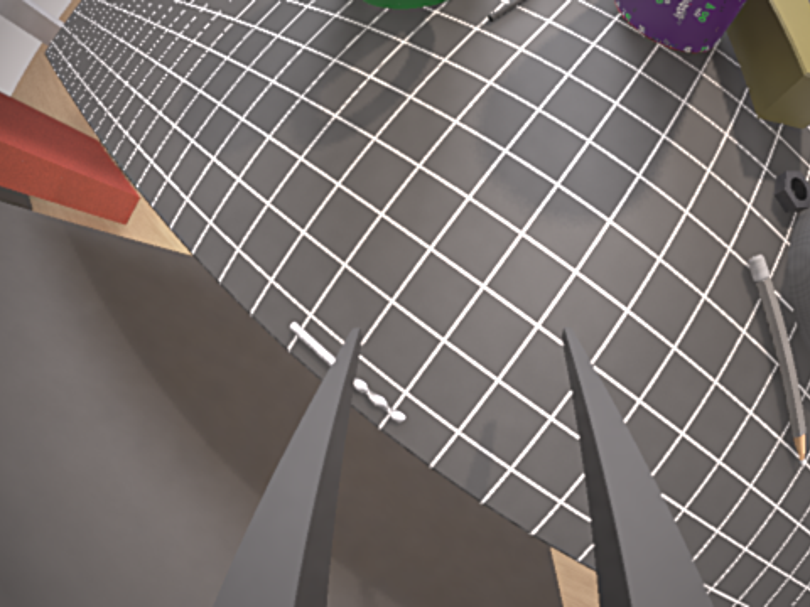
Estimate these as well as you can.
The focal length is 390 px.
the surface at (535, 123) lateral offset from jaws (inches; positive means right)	+1.3
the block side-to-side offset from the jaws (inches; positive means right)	+6.0
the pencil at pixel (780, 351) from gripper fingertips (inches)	5.8
